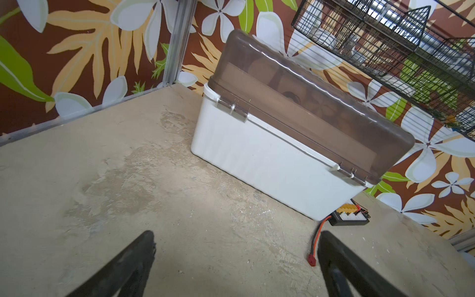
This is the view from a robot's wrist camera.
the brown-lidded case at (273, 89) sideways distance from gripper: 5.8 centimeters right
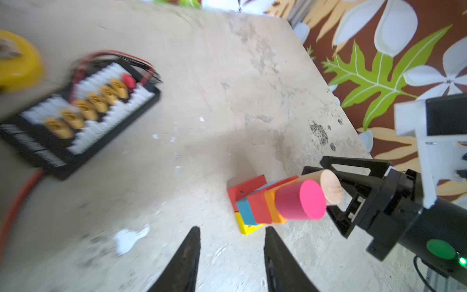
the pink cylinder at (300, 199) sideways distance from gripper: 5.5 centimeters right
